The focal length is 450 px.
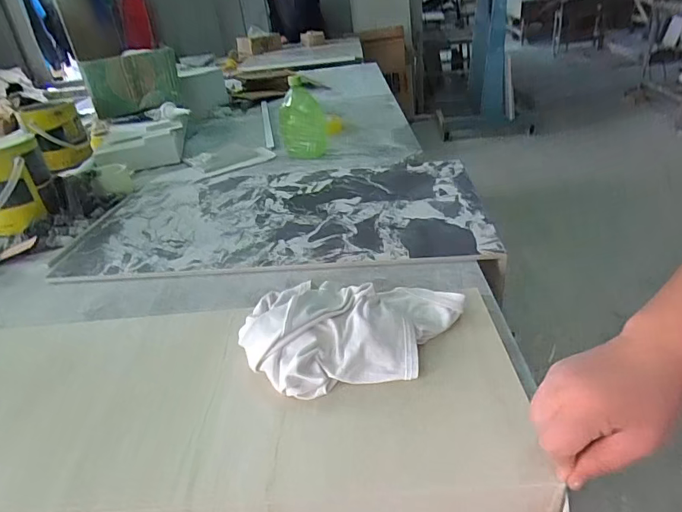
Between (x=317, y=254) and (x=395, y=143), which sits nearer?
(x=317, y=254)

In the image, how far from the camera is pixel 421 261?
66.3 cm

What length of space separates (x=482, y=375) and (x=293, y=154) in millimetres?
812

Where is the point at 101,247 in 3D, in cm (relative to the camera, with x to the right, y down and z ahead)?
(-41.4, -1.5, 78.2)

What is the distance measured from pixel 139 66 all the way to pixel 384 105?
760 millimetres

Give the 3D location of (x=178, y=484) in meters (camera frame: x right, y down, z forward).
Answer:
(-0.139, 0.196, 0.387)

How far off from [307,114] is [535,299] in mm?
1193

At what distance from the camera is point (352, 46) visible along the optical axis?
2.677m

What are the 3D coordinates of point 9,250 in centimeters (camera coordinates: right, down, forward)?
(-57.7, -0.9, 78.5)

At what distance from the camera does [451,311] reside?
0.526 meters

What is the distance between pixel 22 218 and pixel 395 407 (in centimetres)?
79.3

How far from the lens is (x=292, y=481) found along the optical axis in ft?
1.244

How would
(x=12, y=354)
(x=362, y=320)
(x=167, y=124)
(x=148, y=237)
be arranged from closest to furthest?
1. (x=362, y=320)
2. (x=12, y=354)
3. (x=148, y=237)
4. (x=167, y=124)

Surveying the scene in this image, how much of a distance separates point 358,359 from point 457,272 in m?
0.243

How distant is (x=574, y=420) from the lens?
324 millimetres

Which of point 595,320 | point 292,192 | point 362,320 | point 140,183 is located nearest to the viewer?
point 362,320

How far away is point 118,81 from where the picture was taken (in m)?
1.268

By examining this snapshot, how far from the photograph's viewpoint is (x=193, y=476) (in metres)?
0.394

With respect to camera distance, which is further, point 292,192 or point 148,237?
point 292,192

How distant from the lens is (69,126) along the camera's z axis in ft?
3.741

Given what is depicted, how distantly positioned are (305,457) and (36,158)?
0.804m

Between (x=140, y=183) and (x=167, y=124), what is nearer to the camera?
(x=140, y=183)

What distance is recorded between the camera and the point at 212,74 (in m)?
1.420
